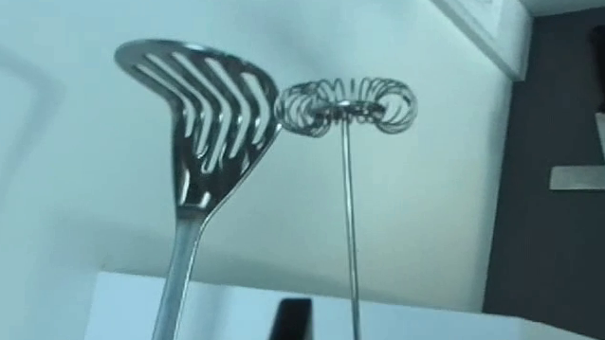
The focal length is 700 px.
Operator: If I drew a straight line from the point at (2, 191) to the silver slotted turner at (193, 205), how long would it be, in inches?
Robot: around 5.9 inches
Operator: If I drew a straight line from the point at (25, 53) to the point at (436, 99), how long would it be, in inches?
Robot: around 20.2 inches
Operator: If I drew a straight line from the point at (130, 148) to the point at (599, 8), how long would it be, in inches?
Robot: around 28.5 inches
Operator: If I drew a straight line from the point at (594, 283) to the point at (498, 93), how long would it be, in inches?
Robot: around 11.8 inches
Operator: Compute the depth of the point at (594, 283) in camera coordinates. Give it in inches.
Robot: around 33.0 inches
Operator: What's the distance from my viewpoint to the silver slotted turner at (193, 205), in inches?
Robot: around 14.8 inches
